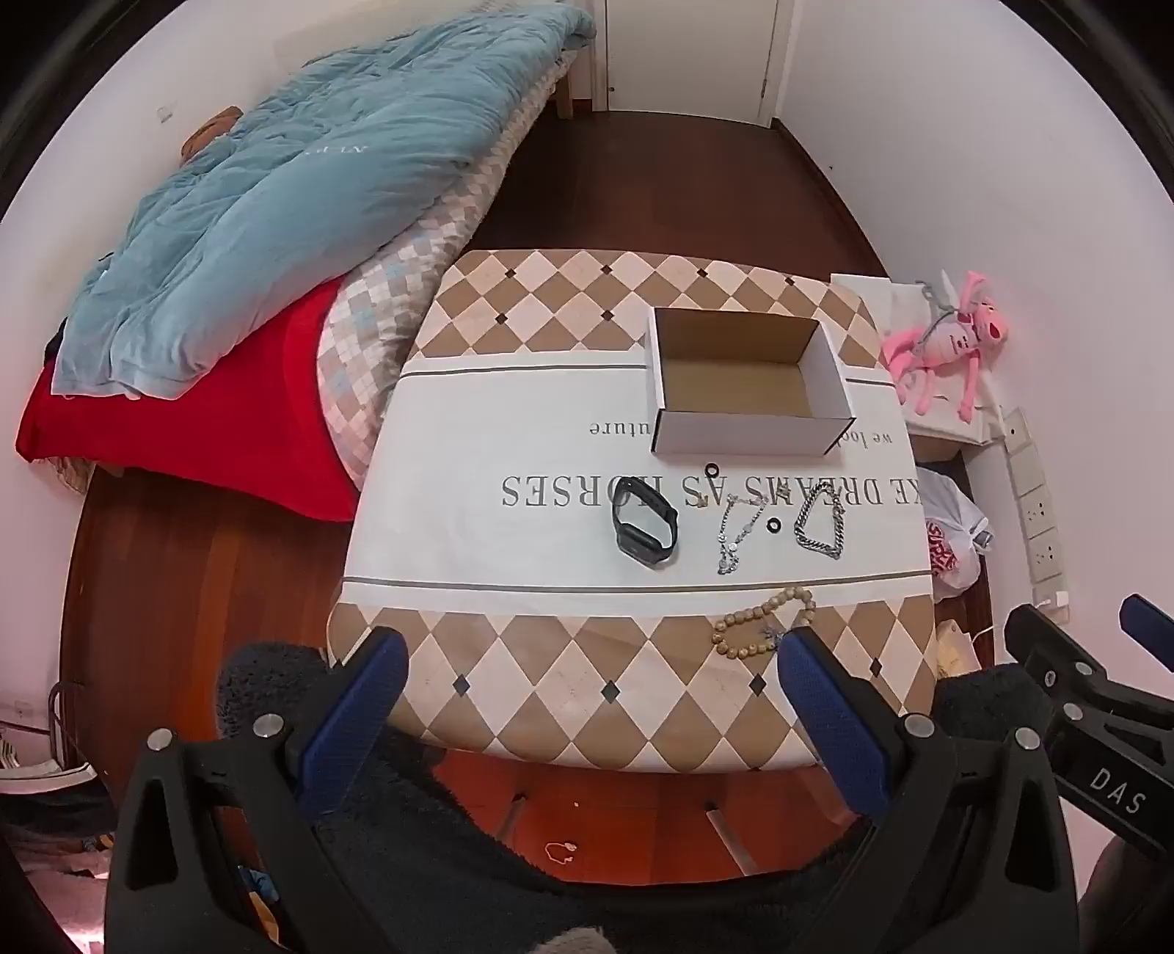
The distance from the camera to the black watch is 350 millimeters.
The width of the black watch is 55 millimeters.
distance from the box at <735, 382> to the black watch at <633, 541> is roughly 212 millimeters
